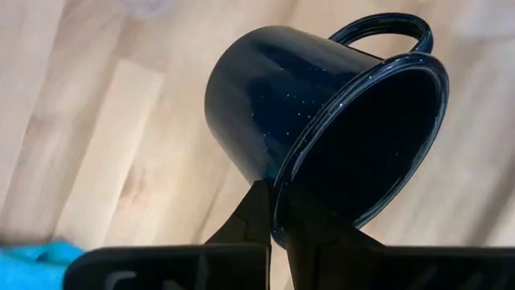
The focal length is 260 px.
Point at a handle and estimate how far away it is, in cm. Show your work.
Pixel: (397, 23)
Edge pixels: (346, 26), (431, 34)
Apparent size = √((431 − 346)² + (34 − 26)²) = 85 px
Actual size ≈ 4.2 cm
Depth = focal length × actual size / apparent size = 260 × 4.2 / 85 = 12.8 cm
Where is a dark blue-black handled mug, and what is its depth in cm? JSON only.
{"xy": [324, 113], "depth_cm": 9.0}
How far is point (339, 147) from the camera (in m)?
0.160
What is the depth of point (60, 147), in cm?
23.8
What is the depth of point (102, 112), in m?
0.239
